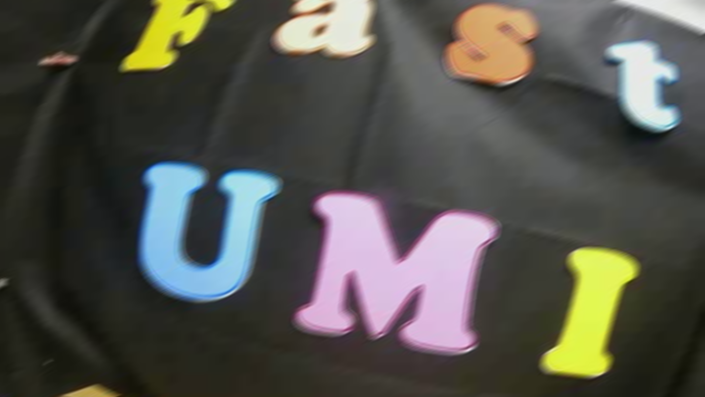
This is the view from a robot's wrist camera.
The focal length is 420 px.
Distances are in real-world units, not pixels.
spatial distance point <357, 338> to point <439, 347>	15.6 centimetres
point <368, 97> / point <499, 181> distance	32.3 centimetres
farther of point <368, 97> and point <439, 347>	point <368, 97>
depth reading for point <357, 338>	76.1 centimetres
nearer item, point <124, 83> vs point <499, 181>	point <499, 181>
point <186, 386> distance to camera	81.6 centimetres
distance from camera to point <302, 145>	84.7 centimetres
